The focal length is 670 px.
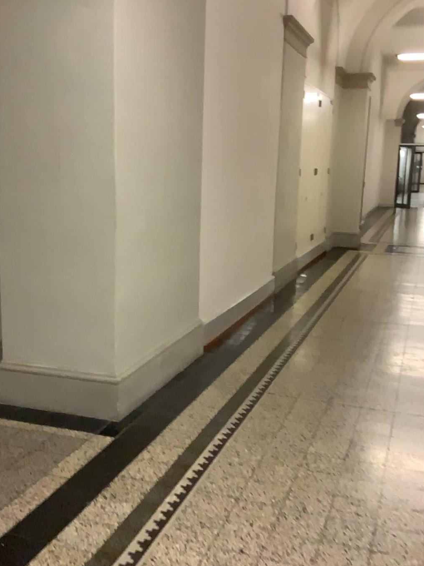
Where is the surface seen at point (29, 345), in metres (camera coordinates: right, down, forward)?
(-1.09, 0.37, 3.99)

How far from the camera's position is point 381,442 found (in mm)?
3720

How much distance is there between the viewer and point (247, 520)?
287cm

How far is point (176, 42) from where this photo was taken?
4.29 metres

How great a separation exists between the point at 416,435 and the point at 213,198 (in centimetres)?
221

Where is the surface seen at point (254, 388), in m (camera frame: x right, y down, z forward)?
(0.28, 0.72, 4.50)

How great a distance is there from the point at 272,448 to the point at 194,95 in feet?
8.01

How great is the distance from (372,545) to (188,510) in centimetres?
79

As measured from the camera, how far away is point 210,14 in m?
4.65

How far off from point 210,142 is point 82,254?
151 centimetres

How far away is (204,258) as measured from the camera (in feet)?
16.2

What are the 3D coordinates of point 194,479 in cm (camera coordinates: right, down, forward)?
(-8, 95, 321)

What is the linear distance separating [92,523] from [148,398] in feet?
4.86

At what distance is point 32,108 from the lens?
3.70m

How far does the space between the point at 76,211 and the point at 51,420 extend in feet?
3.96

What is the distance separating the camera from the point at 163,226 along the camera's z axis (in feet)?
14.3

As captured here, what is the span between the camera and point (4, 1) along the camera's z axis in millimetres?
3647

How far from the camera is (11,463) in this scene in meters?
3.29
